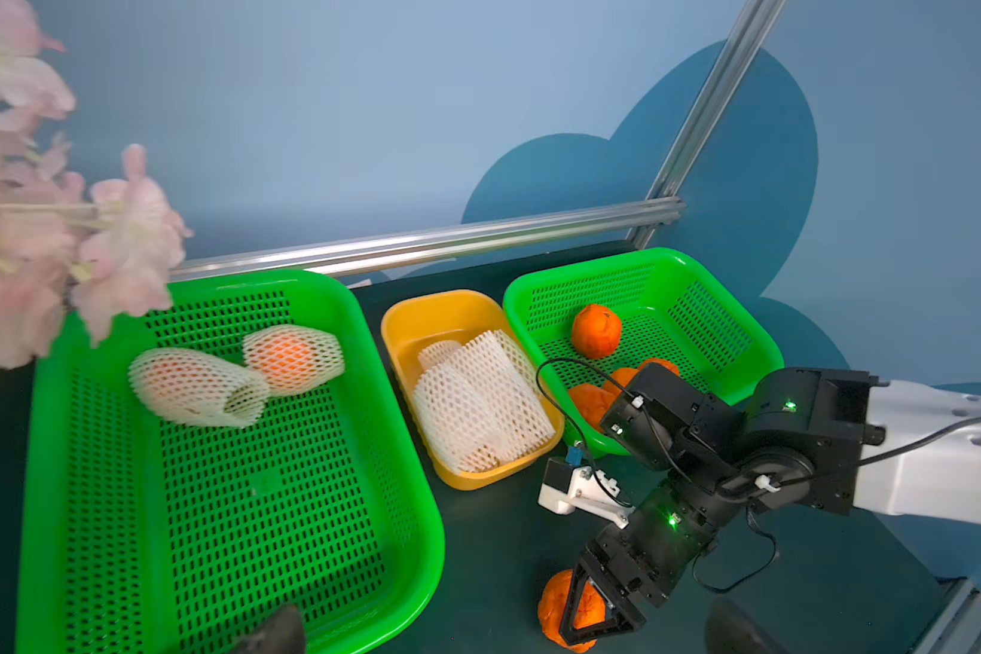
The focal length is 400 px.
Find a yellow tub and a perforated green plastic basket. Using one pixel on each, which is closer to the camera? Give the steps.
Yellow tub: pixel (458, 315), depth ~ 55.2 cm
Perforated green plastic basket: pixel (688, 325), depth ~ 64.4 cm
Comparison: 55.2 < 64.4
Closer to the camera: yellow tub
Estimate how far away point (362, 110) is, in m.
0.454
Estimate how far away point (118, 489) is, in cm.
34.9
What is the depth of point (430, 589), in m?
0.312
